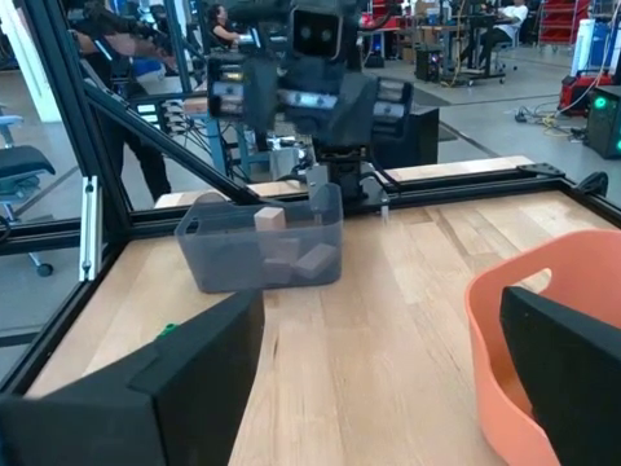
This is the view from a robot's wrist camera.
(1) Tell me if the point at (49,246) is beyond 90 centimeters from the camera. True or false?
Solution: false
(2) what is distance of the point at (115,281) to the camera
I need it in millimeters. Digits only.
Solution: 567
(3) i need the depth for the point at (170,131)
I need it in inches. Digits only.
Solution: 74.4
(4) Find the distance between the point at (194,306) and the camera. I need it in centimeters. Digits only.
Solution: 49.7
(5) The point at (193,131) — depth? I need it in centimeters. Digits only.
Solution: 190.8
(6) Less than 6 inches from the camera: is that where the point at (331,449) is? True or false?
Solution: false
